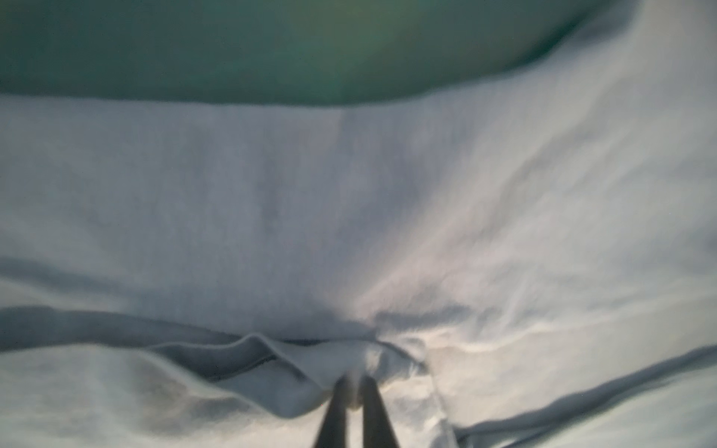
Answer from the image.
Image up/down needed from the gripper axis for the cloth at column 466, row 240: up
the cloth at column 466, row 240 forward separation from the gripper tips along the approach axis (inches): 0.9
